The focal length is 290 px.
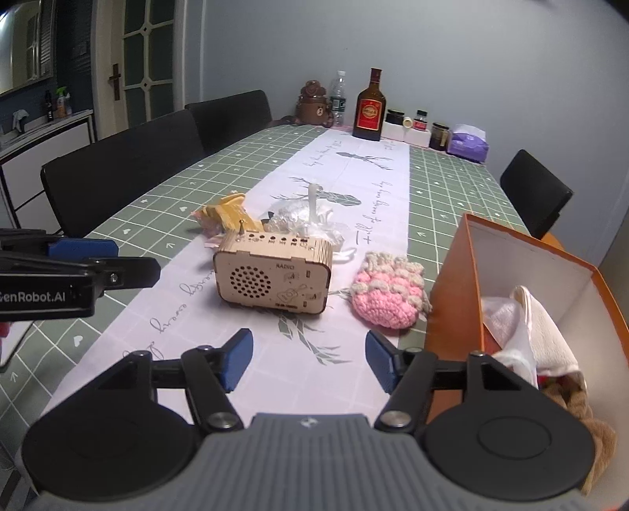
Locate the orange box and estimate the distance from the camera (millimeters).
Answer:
(452,299), 241 millimeters

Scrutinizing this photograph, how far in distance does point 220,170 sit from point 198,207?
0.171 m

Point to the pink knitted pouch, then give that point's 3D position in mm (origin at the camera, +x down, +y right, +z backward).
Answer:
(387, 295), at (32, 82, -300)

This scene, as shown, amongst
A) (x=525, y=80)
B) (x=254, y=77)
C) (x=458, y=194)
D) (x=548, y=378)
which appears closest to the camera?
(x=548, y=378)

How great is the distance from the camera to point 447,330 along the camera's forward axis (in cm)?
22.5

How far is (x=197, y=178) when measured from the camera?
1.858 feet

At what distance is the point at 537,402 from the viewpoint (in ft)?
0.168

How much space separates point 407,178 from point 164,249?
0.555 metres

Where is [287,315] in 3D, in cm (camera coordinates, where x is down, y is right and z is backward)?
(5.4, -2.3, -30.9)

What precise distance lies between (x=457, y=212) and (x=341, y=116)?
0.685m

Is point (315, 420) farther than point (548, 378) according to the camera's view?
No

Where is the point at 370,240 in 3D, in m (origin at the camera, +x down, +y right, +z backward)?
(-0.036, 0.091, -0.434)

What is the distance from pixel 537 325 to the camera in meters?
0.227

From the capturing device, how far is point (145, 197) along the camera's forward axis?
496 millimetres

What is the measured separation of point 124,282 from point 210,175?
1.617 ft

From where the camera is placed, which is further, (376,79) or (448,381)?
(376,79)

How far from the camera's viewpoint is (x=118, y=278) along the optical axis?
137 millimetres

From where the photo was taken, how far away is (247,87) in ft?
3.534

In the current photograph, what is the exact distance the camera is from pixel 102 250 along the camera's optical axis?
0.175 metres
